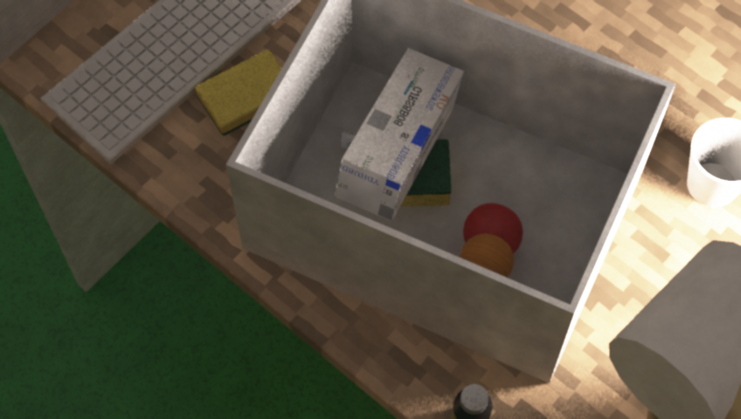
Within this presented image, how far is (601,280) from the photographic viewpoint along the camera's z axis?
5.558ft

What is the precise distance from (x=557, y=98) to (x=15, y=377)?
3.846ft

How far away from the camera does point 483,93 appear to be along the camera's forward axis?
1744mm

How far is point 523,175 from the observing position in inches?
68.97

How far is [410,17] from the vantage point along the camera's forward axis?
65.70 inches

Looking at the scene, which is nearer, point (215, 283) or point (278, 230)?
point (278, 230)

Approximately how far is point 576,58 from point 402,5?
0.216 metres

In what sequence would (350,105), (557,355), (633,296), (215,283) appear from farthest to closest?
(215,283), (350,105), (633,296), (557,355)

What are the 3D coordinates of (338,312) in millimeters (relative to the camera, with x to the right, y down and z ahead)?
(-38, 123, 1676)

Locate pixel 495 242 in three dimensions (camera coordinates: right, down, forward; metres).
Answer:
(0.142, 0.037, 1.603)

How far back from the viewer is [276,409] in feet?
7.796

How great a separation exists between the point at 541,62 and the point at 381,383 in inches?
16.29

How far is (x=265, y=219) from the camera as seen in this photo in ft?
5.243

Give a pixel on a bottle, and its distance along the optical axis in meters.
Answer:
[472,403], 1.529 meters

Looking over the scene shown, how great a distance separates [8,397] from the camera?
2.385m

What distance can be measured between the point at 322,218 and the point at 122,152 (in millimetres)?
360

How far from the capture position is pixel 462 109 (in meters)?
1.792

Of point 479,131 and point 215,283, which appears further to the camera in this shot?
point 215,283

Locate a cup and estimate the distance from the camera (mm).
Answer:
[717, 161], 1752 mm
